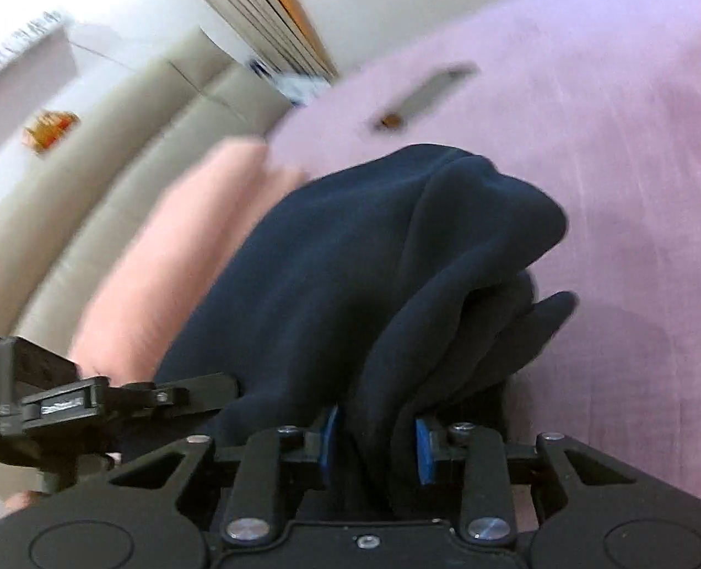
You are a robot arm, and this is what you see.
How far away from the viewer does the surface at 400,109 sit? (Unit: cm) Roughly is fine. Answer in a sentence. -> I'd estimate 87 cm.
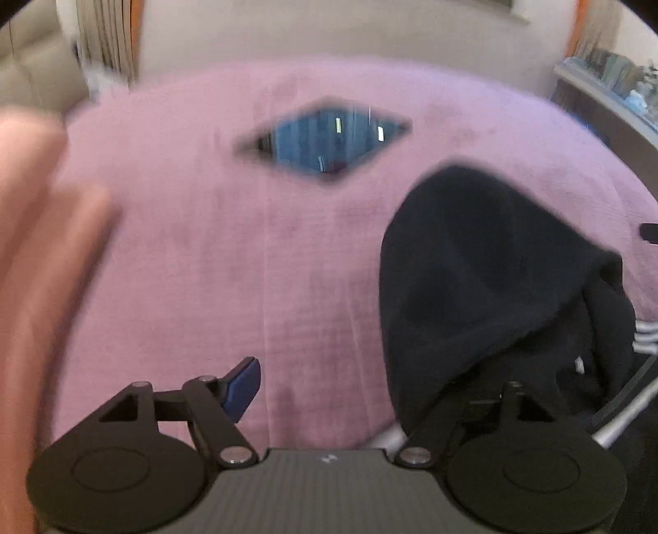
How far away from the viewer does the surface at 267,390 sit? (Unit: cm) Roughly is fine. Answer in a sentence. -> I'd estimate 21 cm.
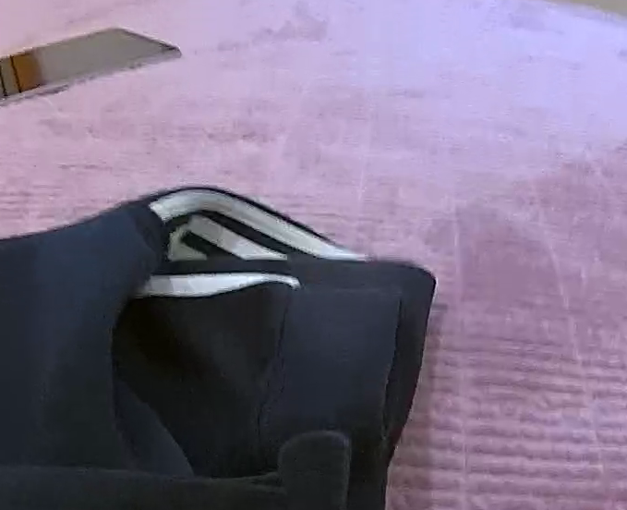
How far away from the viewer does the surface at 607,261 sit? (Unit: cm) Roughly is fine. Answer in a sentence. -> I'd estimate 43 cm.
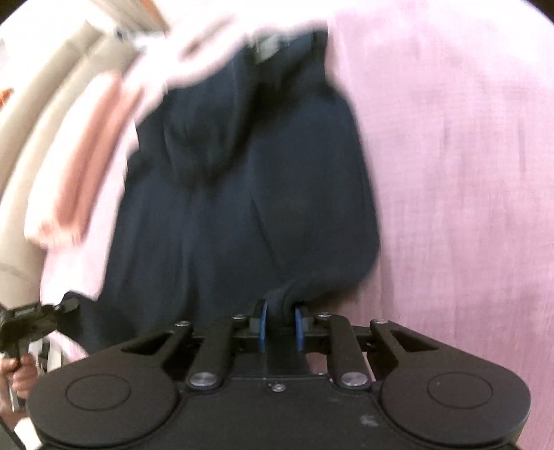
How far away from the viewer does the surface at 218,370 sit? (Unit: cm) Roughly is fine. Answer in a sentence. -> I'd estimate 6 cm.
